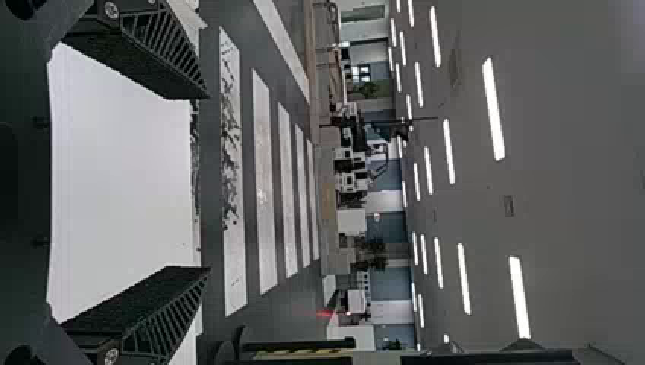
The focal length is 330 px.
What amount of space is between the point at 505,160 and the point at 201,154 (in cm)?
340.3

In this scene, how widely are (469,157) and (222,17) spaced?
4188mm

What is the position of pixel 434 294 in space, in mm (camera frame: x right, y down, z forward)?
(2963, 3151, 9156)

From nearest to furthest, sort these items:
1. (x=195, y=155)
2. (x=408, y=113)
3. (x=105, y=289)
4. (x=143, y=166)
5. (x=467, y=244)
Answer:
(x=105, y=289) → (x=143, y=166) → (x=195, y=155) → (x=467, y=244) → (x=408, y=113)

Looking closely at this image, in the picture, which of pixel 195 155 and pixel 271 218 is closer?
pixel 195 155

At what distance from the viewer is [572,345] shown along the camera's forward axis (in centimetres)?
280.9

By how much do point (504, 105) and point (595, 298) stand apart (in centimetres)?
222.2

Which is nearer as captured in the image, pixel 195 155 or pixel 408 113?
pixel 195 155

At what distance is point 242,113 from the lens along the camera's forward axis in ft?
9.93

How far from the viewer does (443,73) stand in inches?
255.53

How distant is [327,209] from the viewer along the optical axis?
24.385 feet

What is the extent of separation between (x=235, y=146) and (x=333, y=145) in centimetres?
436.6

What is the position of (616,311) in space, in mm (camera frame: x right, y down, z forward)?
(2004, 902, 2275)

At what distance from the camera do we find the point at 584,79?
94.74 inches

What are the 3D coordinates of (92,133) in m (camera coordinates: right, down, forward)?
(-0.306, -0.062, 0.425)

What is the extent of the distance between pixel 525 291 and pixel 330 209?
4525 millimetres

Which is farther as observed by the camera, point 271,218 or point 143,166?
point 271,218

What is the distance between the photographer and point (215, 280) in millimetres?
2268

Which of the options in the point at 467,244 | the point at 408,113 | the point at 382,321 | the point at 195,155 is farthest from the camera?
the point at 382,321

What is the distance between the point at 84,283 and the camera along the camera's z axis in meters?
0.39

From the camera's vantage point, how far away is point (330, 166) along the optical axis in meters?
8.09

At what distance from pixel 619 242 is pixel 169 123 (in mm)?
2805

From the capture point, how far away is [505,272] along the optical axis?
415.5 cm
